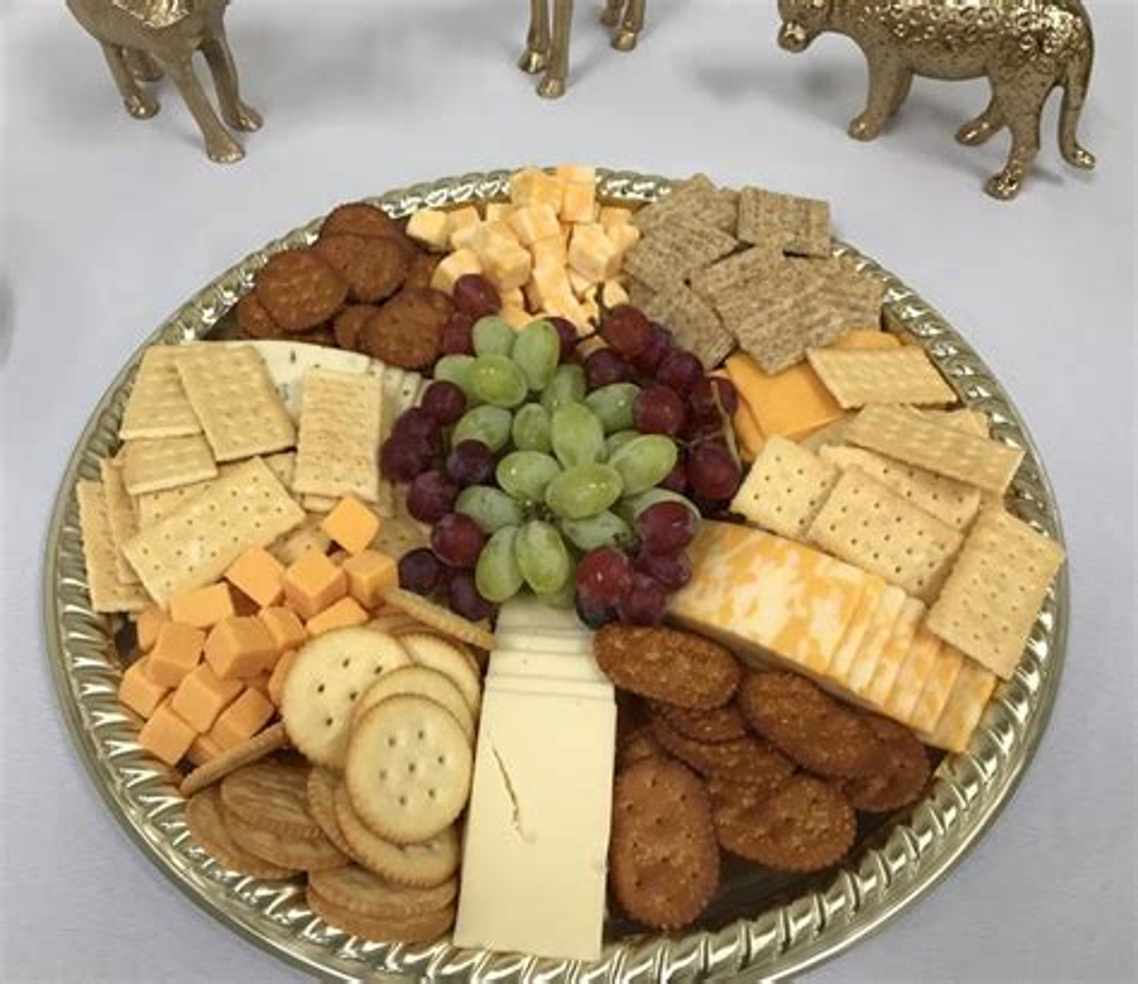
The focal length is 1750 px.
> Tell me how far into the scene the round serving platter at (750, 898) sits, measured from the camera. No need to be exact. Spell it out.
Sixty-four centimetres
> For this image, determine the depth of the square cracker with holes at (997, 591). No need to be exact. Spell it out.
Sixty-seven centimetres
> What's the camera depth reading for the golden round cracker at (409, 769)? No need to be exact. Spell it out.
Sixty-three centimetres
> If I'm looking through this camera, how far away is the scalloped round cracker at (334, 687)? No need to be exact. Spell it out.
Sixty-five centimetres
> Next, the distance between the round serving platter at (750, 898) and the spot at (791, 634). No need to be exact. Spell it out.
Ten centimetres
